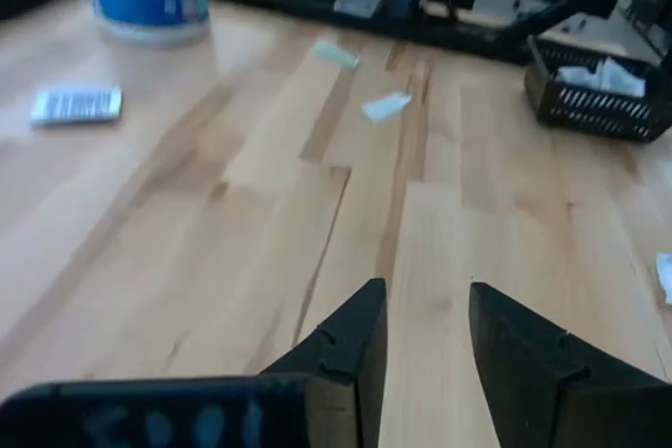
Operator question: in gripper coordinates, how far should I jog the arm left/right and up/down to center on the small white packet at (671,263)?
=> 7.7 in to the right; 2.8 in down.
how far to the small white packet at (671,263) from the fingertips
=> Approximately 10.8 in.
